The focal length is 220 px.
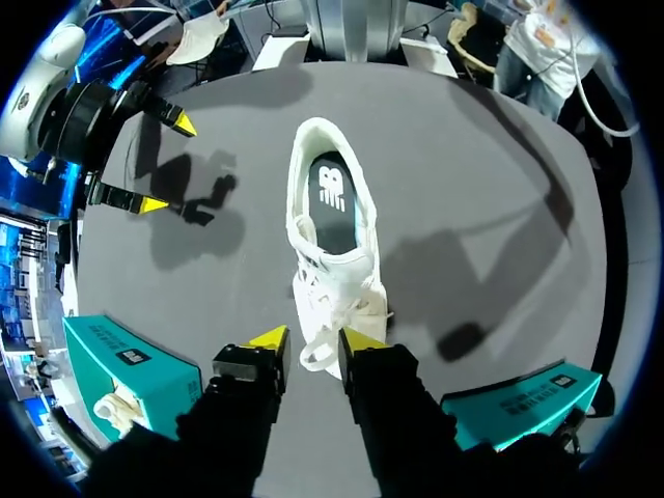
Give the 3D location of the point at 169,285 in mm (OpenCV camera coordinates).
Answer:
(-273, 66, 313)

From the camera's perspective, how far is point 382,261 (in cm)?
28.3

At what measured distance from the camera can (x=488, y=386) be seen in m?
0.23

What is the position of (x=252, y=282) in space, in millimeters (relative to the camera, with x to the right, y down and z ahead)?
(-102, 49, 298)

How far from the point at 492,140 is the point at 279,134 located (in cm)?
39.2

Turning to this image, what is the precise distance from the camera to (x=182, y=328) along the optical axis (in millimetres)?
300

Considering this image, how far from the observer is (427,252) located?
0.28 meters

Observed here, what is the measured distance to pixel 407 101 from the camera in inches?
12.24

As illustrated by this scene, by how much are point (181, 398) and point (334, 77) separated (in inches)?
24.51

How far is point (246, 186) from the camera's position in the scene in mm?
320

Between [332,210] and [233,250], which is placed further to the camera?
[233,250]

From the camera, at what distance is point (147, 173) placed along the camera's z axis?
0.36 meters

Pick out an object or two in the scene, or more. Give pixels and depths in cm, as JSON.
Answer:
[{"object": "smooth dark insole", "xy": [333, 197], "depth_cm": 25.8}]

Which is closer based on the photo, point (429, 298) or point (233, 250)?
point (429, 298)

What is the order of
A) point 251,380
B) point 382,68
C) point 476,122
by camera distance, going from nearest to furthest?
point 251,380
point 476,122
point 382,68

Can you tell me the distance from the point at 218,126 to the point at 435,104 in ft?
1.36

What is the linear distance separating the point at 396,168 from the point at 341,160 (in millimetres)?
97

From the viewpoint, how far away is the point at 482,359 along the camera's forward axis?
243mm
